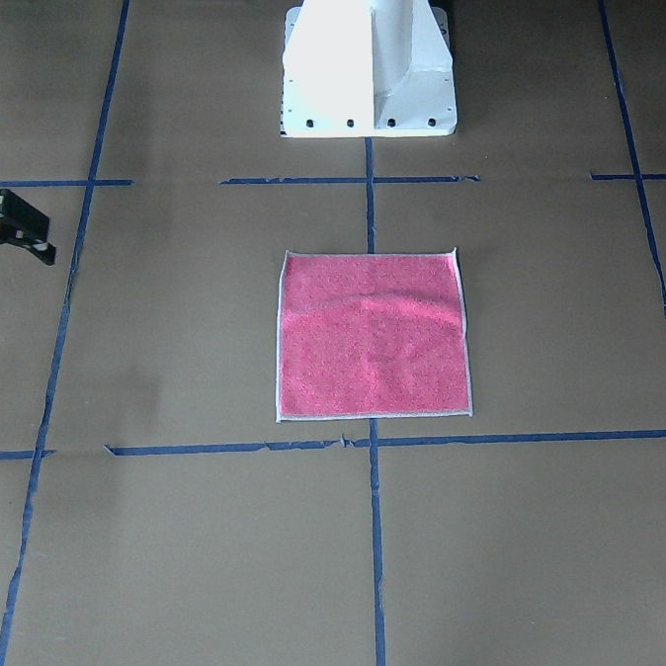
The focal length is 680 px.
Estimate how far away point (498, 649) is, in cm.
74.7
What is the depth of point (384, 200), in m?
0.98
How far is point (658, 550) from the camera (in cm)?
79.6
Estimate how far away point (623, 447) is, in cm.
84.8
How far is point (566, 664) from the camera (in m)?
0.74
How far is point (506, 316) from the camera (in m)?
0.92
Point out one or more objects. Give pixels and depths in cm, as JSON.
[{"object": "pink and grey towel", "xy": [360, 335], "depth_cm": 88.7}]
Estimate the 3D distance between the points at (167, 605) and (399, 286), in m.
0.48
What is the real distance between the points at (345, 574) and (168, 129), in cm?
69.8
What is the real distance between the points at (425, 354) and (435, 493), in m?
0.18
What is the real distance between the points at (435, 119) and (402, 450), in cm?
51.5
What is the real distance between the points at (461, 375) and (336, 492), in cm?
21.5
